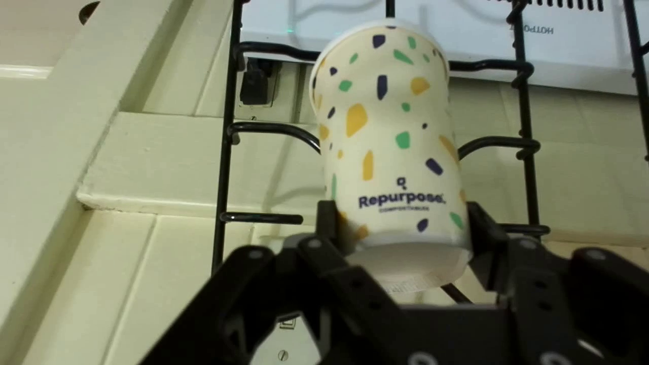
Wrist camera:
If two balls were rolled at equal speed straight from the camera, one to the black grate and one to the upside-down cup, which object would be hit later, the upside-down cup or the black grate?
A) the black grate
B) the upside-down cup

A

I want a half-size crop that excludes the black grate. Which half do I discard, right or left?
A) right
B) left

B

If the picture were gradually cropped from its right side, which of the black grate or the upside-down cup would survive longer?
A) the black grate
B) the upside-down cup

A

